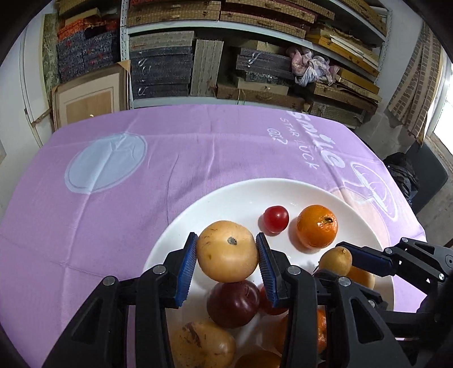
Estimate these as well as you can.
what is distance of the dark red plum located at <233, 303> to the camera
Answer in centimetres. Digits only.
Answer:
9.6
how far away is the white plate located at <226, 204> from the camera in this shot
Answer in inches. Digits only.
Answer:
6.7
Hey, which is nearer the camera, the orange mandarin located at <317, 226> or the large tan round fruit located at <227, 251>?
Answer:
large tan round fruit
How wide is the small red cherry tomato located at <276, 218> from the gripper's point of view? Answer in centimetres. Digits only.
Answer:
2.9
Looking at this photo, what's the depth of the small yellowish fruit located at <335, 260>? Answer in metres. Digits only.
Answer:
0.100
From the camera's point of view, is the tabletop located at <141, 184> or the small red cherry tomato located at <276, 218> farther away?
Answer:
tabletop
